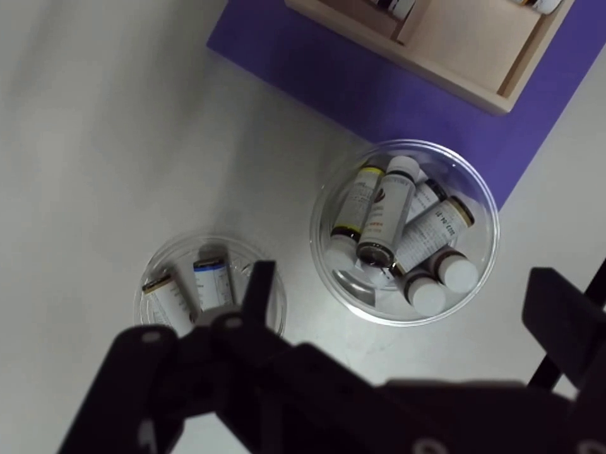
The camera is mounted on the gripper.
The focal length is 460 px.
**Question:** If I'm looking through this camera, how far away is pixel (492,326) (cm)? Digits only.
**Answer:** 36.3

**Question:** How far is pixel (564,263) from where the picture was taken (cm)? Digits only.
**Answer:** 35.5

**Question:** I need to know: is pixel (497,269) over 70 centimetres from the camera? True or false?
**Answer:** False

